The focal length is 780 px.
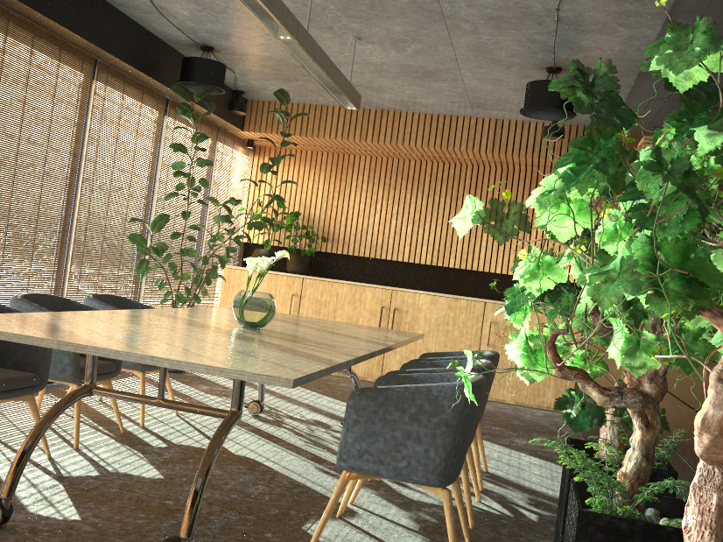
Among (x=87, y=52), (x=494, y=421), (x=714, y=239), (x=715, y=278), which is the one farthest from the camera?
(x=494, y=421)

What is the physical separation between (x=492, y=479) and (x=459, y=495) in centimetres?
171

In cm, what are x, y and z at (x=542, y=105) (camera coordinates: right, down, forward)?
(162, -149, 698)

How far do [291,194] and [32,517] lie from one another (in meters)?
7.89

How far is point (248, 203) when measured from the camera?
11.4 meters

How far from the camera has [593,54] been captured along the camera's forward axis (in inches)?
261

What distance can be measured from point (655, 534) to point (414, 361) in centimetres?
370

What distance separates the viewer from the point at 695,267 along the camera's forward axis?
1.27 meters

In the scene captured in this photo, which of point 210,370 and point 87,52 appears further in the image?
point 87,52

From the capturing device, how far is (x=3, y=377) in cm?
448

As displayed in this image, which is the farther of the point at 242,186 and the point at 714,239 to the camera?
the point at 242,186

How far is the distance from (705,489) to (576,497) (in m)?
0.70

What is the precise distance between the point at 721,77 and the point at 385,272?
7.78 metres

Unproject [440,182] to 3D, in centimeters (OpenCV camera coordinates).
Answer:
(110, -123, 1079)

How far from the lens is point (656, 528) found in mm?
1822

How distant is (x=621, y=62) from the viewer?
266 inches

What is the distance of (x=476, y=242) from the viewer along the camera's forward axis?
10.7 meters

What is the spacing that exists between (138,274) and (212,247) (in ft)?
5.09

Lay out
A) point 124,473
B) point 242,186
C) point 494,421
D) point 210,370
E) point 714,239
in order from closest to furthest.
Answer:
point 714,239 < point 210,370 < point 124,473 < point 494,421 < point 242,186

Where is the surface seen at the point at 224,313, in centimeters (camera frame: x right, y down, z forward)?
(-109, 34, 616)

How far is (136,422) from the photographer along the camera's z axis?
20.0ft

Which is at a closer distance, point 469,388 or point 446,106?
point 469,388

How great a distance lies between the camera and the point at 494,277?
10790mm
